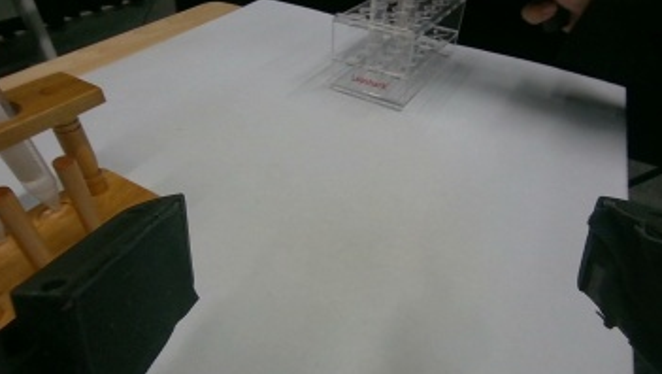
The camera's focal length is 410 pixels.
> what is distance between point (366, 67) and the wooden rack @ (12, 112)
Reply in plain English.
Point (366, 67) and the wooden rack @ (12, 112) are 0.312 meters apart.
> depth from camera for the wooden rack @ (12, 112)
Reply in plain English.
The depth of the wooden rack @ (12, 112) is 0.205 meters.
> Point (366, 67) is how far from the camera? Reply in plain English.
Point (366, 67) appears at a camera distance of 0.433 meters.
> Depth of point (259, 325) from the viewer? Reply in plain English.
The range from the camera to point (259, 325) is 0.217 meters.
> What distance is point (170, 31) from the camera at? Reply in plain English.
From where the picture was taken, point (170, 31) is about 0.566 meters away.
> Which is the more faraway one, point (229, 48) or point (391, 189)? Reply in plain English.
Between point (229, 48) and point (391, 189), the one lying at greater depth is point (229, 48).
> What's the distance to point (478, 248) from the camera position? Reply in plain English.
Along the camera's viewing axis, point (478, 248) is 0.263 meters out.
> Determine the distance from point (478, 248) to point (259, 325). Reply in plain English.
A straight line from point (478, 248) to point (259, 325) would be 0.146 meters long.
